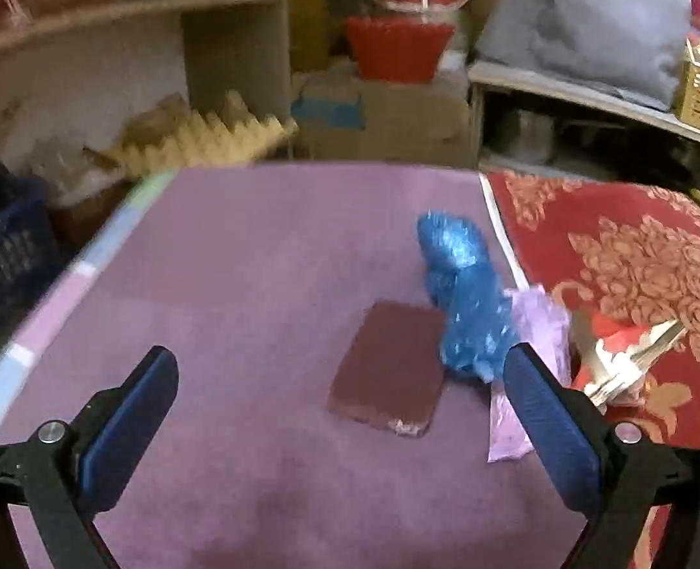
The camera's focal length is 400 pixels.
* **dist point (531, 51) to point (398, 289) (millimeters):** 807
* **dist point (334, 86) to point (462, 556) (millimeters):** 736
* **dist point (582, 153) to point (180, 410) (millimeters):** 1038
* **point (234, 515) observed depth (millimeters):** 155
* **point (531, 51) distance from viewpoint (millimeters):** 741
* **range to point (334, 86) (millimeters):** 683
* **measured depth of point (462, 556) (millimeters):** 140
